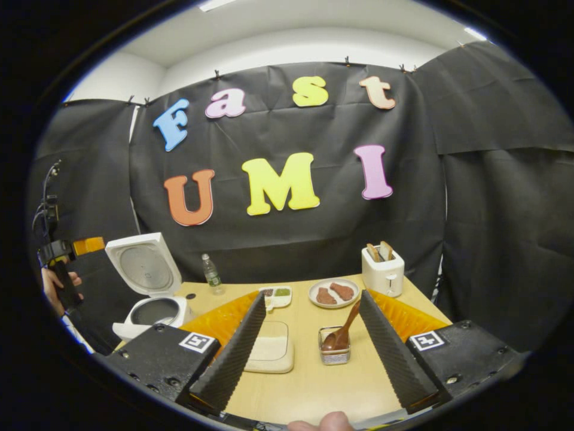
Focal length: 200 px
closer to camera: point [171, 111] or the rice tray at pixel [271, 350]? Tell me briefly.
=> Pretty sure it's the rice tray at pixel [271, 350].
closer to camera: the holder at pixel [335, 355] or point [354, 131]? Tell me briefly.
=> Pretty sure it's the holder at pixel [335, 355].
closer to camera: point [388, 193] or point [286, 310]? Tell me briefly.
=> Pretty sure it's point [286, 310].
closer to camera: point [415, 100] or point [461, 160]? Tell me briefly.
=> Pretty sure it's point [461, 160].
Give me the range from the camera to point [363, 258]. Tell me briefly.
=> It's roughly 72.5 cm from the lens.
